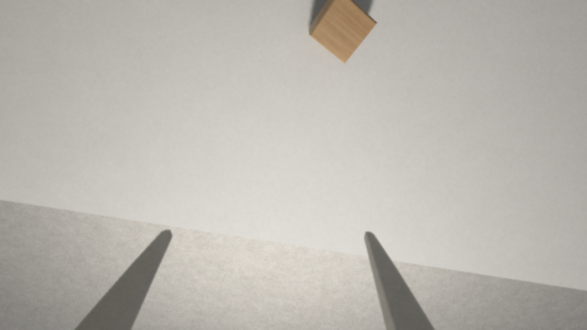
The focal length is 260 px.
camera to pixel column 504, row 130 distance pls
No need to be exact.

29 centimetres.

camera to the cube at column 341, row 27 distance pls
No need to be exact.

21 centimetres.

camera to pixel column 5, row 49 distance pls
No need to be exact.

26 centimetres.

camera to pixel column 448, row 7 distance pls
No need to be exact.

23 centimetres.

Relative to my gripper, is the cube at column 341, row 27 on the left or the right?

Right.

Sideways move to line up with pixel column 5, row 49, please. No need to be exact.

Left: 27 centimetres.

